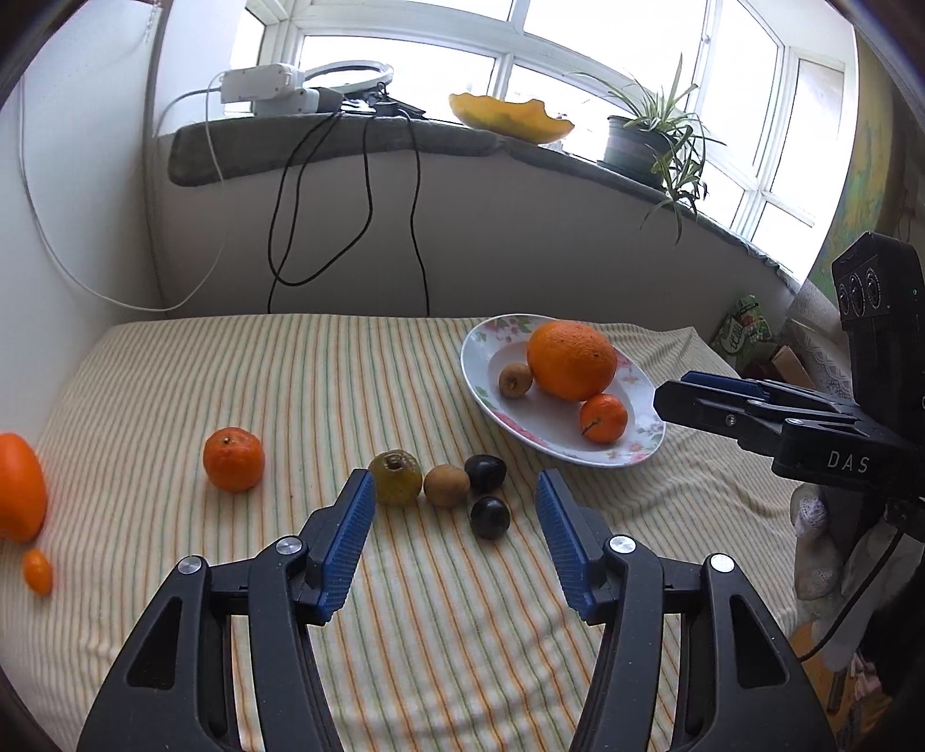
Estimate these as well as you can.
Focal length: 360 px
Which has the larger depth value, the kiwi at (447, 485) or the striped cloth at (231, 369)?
The striped cloth.
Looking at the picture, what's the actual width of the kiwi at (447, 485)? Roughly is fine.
27 millimetres.
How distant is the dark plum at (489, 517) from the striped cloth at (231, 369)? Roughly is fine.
224 millimetres.
